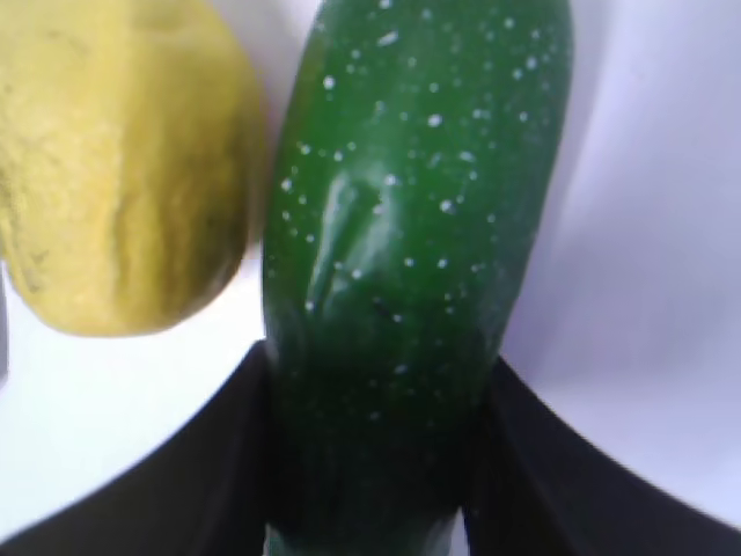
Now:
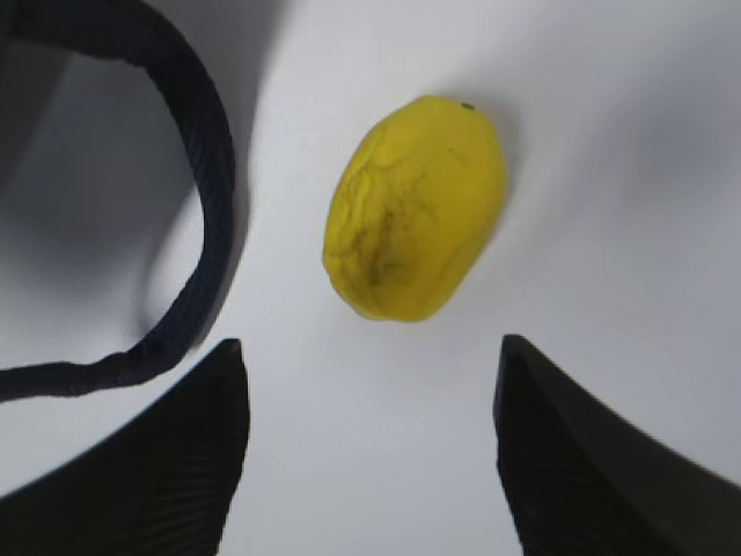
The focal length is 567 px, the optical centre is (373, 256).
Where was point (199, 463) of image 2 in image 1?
on the gripper
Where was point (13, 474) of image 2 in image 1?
out of view
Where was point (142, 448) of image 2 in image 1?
on the gripper
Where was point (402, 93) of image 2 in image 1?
out of view
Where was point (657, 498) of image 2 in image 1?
on the gripper
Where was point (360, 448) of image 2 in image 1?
hidden
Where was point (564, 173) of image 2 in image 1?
hidden
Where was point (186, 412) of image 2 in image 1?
on the gripper
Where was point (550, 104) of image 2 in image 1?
out of view
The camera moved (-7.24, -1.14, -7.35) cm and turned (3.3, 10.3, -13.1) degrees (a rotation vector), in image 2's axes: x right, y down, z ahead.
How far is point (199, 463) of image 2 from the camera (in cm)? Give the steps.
In image 1: it moves with the camera, so can't triangulate
Depth ≈ 8.9 cm
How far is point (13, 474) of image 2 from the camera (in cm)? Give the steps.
In image 1: out of view, so can't triangulate
Depth ≈ 24.5 cm
